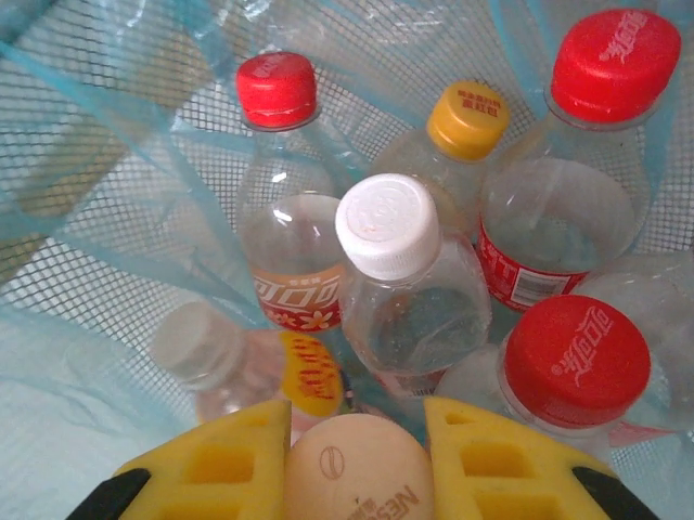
(1) From the jaws, how far left or right is the bottles at (400, 271)?
Solution: 0.6 inches right
(2) How far to go forward till I'm level with the bottles at (400, 271)?
Solution: approx. 2.0 inches
